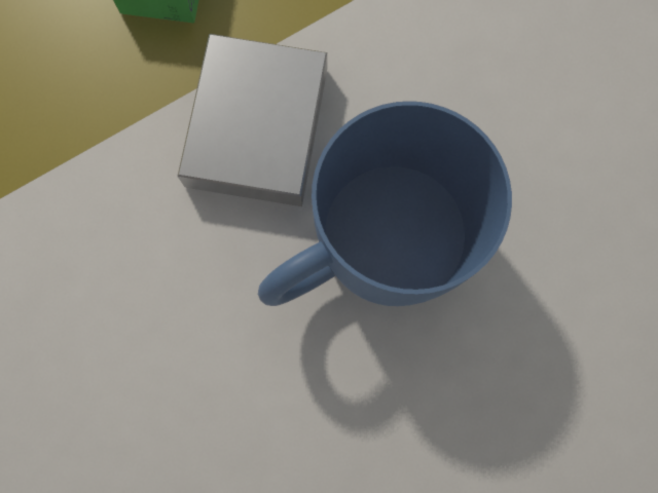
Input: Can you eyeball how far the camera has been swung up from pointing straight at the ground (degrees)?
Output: 12 degrees
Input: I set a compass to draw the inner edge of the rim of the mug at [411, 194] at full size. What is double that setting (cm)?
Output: 7.3 cm
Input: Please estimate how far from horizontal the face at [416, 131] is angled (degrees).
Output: 88 degrees
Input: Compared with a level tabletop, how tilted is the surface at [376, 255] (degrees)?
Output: 0 degrees
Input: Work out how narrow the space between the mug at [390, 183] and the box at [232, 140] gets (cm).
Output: 0.9 cm
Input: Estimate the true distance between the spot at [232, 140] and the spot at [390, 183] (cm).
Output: 7.7 cm
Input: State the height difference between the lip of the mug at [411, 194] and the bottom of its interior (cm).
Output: 6.5 cm
